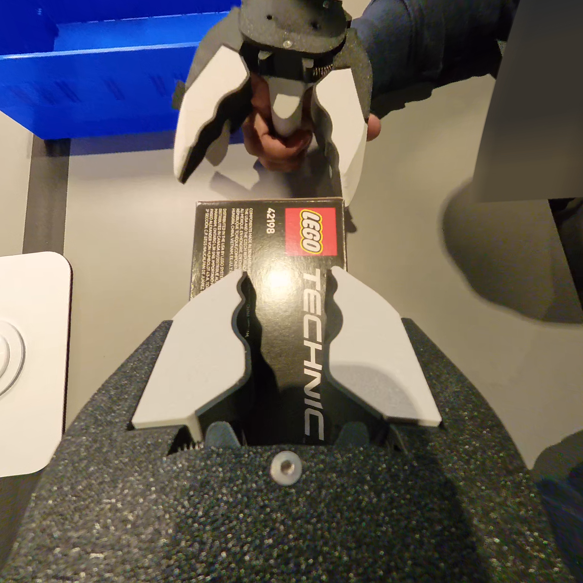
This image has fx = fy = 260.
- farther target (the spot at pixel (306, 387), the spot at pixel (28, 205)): the spot at pixel (28, 205)
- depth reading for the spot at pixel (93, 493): 4.9 centimetres
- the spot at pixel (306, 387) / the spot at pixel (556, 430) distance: 29.7 centimetres
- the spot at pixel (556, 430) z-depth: 26.0 centimetres
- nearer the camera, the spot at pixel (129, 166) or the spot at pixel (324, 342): the spot at pixel (324, 342)
